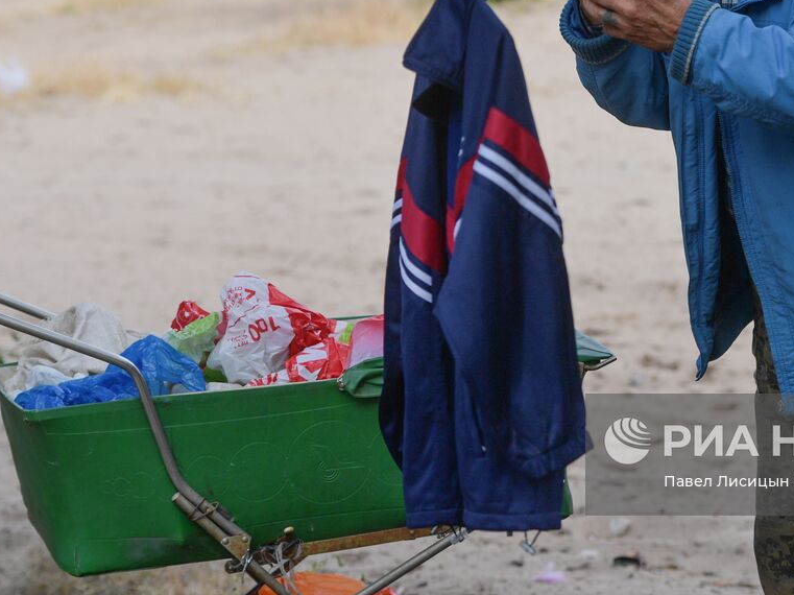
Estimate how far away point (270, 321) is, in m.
3.350
